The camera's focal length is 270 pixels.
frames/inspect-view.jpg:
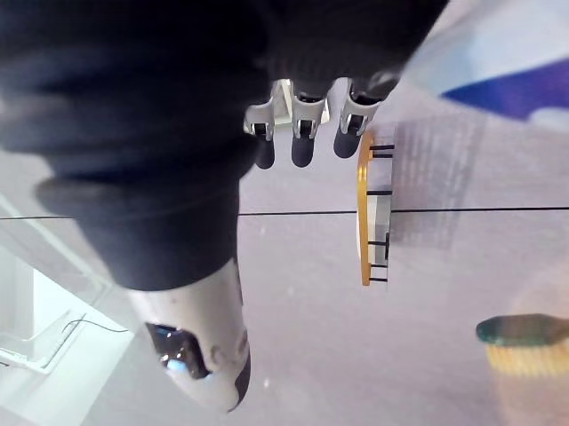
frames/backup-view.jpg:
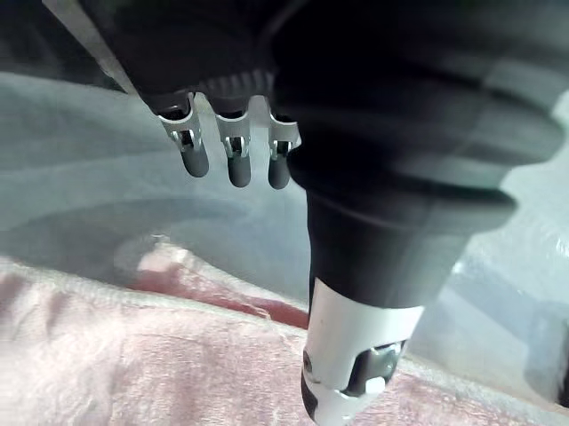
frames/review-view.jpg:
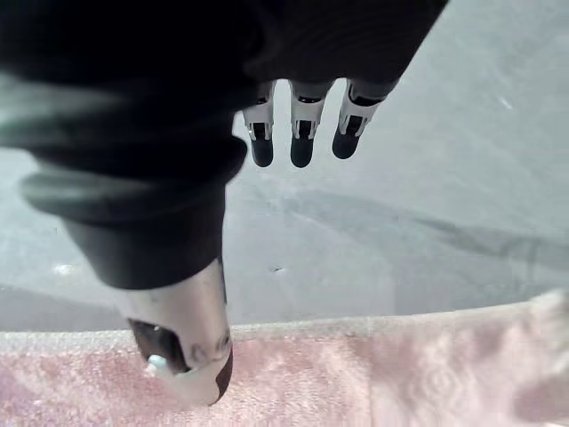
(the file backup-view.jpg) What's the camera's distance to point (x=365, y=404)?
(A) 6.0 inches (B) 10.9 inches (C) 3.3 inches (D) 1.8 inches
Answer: C
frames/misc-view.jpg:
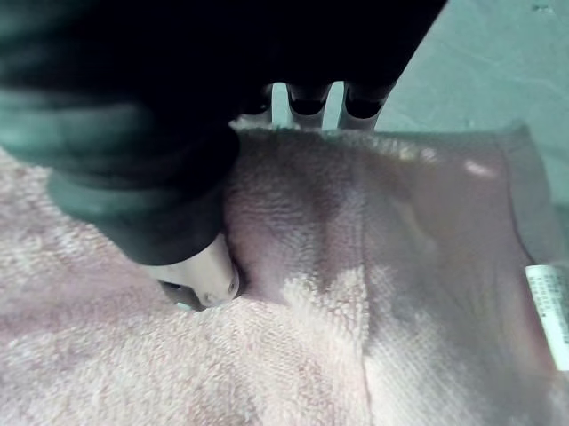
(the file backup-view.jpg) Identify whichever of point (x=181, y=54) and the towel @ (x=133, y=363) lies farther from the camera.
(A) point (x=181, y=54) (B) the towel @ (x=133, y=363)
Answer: B
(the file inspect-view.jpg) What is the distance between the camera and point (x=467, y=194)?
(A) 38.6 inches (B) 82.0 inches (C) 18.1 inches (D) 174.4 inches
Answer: C
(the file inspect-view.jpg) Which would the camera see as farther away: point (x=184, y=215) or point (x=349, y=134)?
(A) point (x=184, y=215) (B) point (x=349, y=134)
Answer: B
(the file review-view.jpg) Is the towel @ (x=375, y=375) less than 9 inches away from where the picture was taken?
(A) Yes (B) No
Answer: A
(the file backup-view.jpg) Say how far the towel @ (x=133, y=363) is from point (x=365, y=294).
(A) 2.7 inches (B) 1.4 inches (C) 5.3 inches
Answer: C
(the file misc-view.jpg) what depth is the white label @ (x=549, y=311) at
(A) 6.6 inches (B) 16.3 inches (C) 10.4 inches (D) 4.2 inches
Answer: D
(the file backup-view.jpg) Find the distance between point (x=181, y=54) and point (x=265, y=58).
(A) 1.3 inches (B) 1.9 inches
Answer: A
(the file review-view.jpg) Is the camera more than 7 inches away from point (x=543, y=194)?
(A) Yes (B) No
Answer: A
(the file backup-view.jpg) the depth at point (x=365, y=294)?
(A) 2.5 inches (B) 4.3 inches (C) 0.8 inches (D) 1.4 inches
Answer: A
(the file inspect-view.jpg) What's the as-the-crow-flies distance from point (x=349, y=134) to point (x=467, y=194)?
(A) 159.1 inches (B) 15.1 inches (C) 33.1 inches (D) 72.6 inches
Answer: B
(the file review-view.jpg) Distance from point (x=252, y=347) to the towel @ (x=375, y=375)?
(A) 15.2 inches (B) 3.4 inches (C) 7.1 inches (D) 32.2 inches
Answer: B
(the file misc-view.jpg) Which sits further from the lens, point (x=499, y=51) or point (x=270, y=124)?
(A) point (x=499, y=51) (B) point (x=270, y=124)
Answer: A
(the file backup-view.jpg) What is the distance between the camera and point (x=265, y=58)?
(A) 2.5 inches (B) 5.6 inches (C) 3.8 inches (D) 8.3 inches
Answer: A
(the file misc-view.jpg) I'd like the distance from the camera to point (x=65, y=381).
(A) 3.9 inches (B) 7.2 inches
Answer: A
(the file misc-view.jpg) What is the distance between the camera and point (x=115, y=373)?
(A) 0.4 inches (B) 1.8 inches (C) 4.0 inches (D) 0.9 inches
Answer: C
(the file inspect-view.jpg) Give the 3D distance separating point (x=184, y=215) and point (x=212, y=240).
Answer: 0.3 inches.
